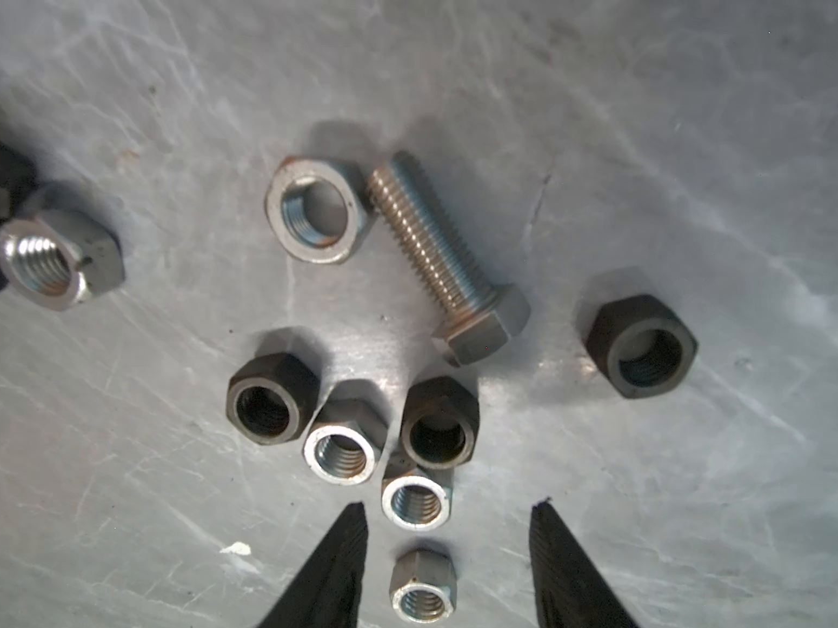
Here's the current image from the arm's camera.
Input: Considering only the image's vertical axis, to reach the black hex nut at pixel (439, 435), which way does the silver nut at pixel (421, 590) need to move?
Output: up
Input: Fingers open to 1 centimetre. Is the black hex nut at pixel (439, 435) narrow enough for them? (Y/N)
Output: N
